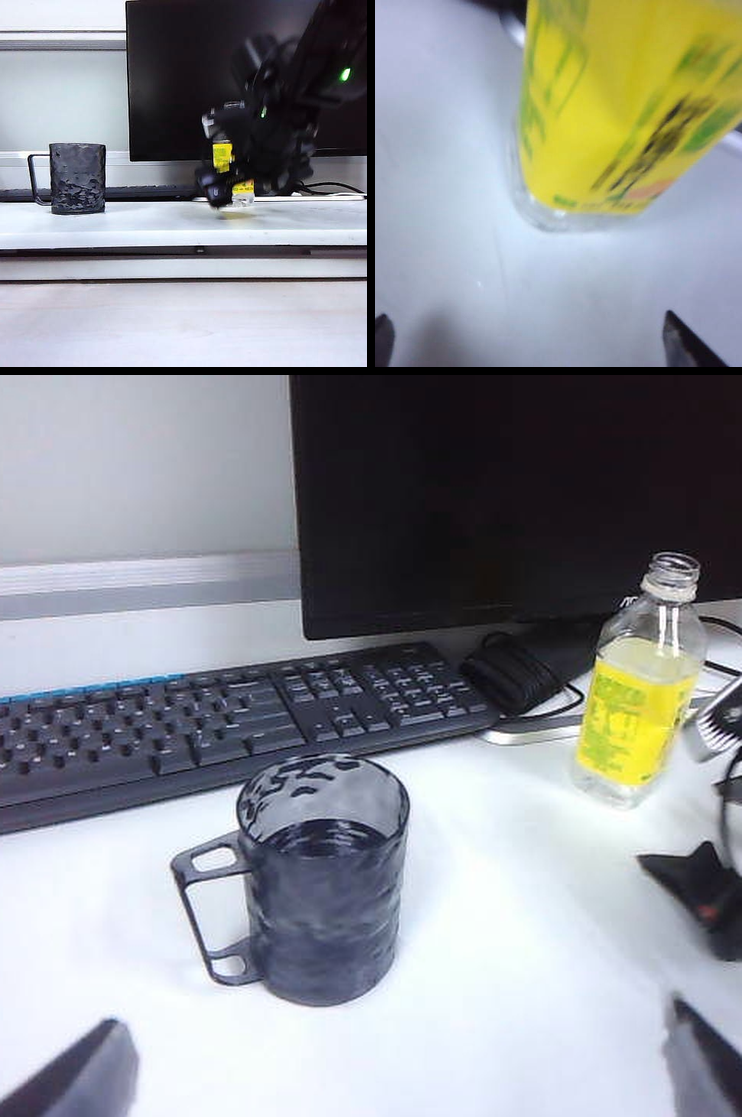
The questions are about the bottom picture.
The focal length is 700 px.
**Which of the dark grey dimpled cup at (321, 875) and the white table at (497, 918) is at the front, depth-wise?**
dark grey dimpled cup

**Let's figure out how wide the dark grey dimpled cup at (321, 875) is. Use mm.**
97

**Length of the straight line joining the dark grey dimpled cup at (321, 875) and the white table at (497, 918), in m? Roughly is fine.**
0.14

